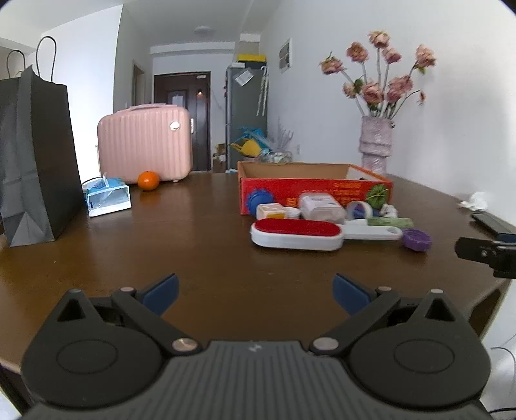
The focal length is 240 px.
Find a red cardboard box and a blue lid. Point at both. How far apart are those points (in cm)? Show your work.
Red cardboard box: pixel (348, 183), depth ≈ 44.8 cm
Blue lid: pixel (262, 196), depth ≈ 42.6 cm
Difference across the image ≈ 17.3 cm
Depth difference = 44.8 - 42.6 = 2.2 cm
Total distance = √(difference across the image² + depth difference²) = √(17.3² + 2.2²) = 17.4 cm
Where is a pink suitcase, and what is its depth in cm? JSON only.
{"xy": [142, 137], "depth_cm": 63.1}
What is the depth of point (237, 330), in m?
0.19
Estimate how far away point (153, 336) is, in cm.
6.1
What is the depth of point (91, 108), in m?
2.16
